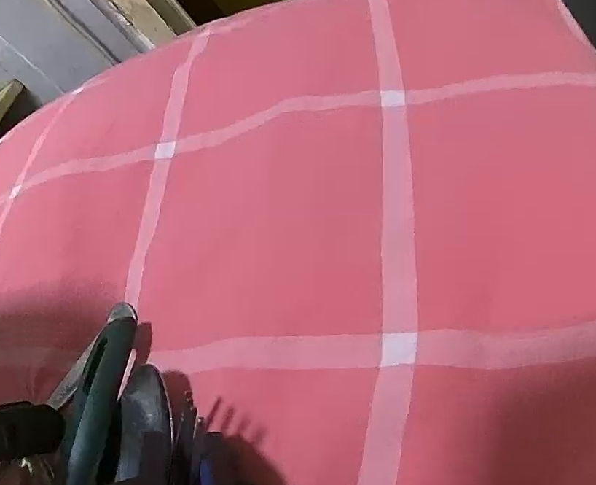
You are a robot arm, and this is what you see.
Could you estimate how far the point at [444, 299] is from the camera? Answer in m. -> 0.117 metres
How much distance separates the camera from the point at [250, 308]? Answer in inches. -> 5.5 inches
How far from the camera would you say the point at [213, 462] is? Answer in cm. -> 9.7 centimetres
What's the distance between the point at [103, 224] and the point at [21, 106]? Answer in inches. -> 20.8 inches
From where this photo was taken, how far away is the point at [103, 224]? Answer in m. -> 0.192 metres
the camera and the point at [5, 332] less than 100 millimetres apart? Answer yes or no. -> no
